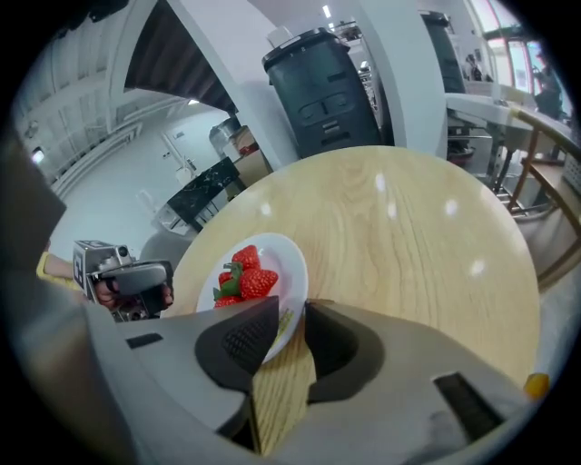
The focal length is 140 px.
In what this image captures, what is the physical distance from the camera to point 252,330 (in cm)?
7.3

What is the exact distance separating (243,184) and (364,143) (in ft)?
2.76

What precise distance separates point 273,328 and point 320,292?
4.7 cm

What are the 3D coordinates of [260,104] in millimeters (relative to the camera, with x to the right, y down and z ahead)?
(-209, -831, 709)

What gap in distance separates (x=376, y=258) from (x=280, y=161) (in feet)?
3.10

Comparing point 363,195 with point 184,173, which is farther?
point 184,173

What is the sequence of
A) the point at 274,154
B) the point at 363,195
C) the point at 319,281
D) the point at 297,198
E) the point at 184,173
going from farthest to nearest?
1. the point at 274,154
2. the point at 184,173
3. the point at 297,198
4. the point at 363,195
5. the point at 319,281

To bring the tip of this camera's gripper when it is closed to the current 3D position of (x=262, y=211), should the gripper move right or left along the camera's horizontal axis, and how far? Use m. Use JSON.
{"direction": "left", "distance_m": 0.047}

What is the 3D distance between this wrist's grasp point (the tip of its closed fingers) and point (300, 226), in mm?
90

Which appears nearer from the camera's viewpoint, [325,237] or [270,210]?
[325,237]

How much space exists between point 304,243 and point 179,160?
3.51 metres

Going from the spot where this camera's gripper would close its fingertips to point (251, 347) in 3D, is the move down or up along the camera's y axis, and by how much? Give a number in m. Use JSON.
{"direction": "down", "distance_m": 0.021}

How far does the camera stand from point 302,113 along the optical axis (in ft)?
2.27

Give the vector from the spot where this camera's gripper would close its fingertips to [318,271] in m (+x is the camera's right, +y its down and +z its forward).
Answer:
(0.031, -0.016, 0.013)

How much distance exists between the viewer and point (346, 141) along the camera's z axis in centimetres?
74.5

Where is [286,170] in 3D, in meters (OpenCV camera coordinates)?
(-0.015, -0.171, 0.371)

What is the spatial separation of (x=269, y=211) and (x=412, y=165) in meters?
0.25

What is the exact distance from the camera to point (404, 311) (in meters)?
0.07

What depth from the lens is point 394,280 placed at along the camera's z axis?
0.08 metres

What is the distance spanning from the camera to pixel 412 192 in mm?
128

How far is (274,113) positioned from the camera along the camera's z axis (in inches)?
33.13

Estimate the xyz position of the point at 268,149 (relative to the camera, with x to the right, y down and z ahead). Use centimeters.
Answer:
(-15.6, -54.1, 83.4)

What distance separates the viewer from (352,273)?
0.10 m

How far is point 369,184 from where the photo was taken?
0.17 meters

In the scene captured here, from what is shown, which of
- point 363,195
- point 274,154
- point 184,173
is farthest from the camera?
point 274,154

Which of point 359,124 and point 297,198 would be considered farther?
point 359,124

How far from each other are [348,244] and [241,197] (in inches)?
13.76
